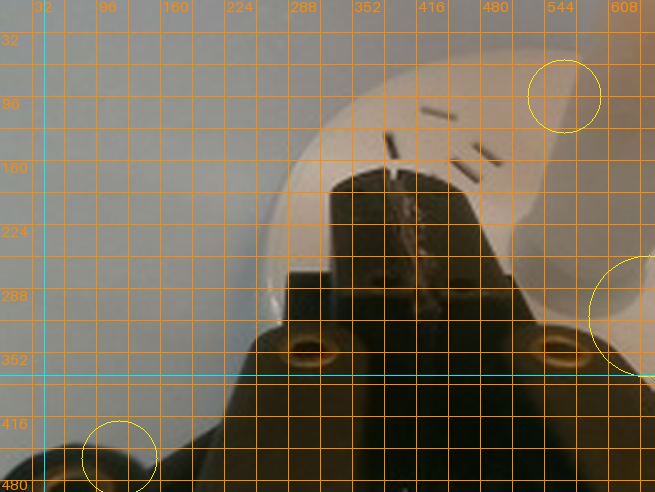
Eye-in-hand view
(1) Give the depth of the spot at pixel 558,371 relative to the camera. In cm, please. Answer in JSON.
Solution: {"value_cm": 7}
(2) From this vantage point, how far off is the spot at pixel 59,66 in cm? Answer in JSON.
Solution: {"value_cm": 21}
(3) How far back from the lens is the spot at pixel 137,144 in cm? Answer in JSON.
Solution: {"value_cm": 19}
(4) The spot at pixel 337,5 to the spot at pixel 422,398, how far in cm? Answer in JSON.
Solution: {"value_cm": 17}
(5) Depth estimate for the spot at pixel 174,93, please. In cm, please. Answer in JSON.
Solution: {"value_cm": 20}
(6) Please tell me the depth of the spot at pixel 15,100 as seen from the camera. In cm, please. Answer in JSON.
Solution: {"value_cm": 20}
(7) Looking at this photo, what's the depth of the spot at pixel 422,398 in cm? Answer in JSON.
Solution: {"value_cm": 8}
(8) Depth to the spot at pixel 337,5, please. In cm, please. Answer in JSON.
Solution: {"value_cm": 22}
